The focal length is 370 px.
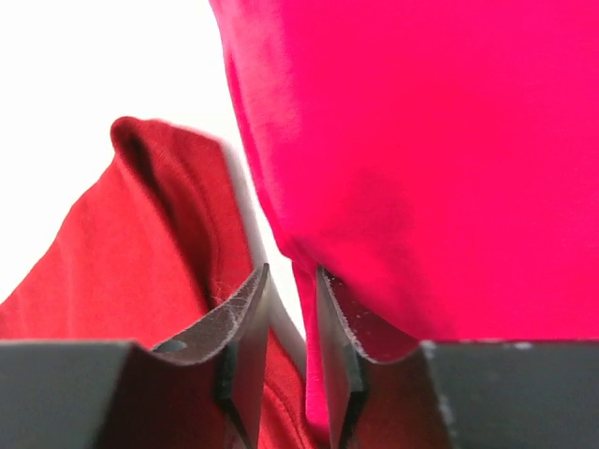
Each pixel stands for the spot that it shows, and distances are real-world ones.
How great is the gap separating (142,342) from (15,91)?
16.1 cm

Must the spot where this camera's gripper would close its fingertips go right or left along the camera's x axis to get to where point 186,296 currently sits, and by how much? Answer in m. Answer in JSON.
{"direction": "left", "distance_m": 0.050}

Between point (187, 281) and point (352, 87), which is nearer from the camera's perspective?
point (352, 87)

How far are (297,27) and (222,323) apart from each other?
0.327 feet

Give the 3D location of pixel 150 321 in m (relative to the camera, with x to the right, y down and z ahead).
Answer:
(-0.079, 0.051, 0.195)

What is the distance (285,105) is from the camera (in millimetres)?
132

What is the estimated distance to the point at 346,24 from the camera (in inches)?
4.78

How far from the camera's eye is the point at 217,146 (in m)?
0.16

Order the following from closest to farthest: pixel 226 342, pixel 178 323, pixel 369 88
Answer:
pixel 226 342 < pixel 369 88 < pixel 178 323

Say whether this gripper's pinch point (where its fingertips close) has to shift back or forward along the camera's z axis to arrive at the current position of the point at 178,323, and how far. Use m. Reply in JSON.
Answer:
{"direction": "forward", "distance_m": 0.031}

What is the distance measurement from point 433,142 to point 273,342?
0.11 metres

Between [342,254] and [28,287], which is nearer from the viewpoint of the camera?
[342,254]

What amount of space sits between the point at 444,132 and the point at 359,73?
35mm

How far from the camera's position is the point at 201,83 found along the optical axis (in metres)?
0.16

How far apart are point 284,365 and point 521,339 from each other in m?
0.10

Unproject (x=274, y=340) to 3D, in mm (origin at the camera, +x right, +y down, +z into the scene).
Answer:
(-10, 52, 166)

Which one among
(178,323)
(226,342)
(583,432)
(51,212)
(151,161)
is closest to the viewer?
(583,432)

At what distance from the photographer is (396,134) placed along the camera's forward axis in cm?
12.7

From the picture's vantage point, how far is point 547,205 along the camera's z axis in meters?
0.12

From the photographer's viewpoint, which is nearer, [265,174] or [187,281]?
[265,174]

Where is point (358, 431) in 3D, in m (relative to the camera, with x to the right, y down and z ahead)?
(0.011, 0.039, 0.068)

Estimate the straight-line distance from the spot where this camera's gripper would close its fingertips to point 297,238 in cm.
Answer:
1.9

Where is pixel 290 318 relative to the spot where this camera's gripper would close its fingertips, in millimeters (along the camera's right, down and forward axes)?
(-1, 21, 16)

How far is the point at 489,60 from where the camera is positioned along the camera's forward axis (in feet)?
0.38

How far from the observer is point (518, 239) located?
4.98 inches

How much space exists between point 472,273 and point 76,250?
0.20 m

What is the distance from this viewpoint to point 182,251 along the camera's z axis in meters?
0.16
